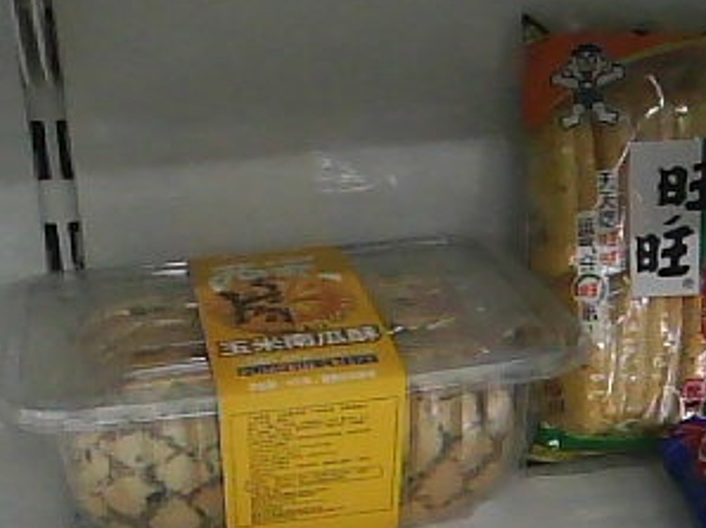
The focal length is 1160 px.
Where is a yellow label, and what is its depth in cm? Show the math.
Position in the image: (311, 377)
Endpoints: (219, 409), (407, 383)
Apparent size = √((407 − 219)² + (409 − 383)²) = 190 px
Actual size ≈ 7.3 cm
Depth = focal length × actual size ÷ apparent size = 1160 × 7.3 ÷ 190 = 44.6 cm
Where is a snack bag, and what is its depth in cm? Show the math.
Position in the image: (643, 121)
Endpoints: (661, 35), (665, 428)
Apparent size = √((665 − 661)² + (428 − 35)²) = 393 px
Actual size ≈ 18.1 cm
Depth = focal length × actual size ÷ apparent size = 1160 × 18.1 ÷ 393 = 53.4 cm
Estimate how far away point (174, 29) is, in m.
0.528
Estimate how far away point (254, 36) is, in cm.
53.5
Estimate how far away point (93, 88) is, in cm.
53.5
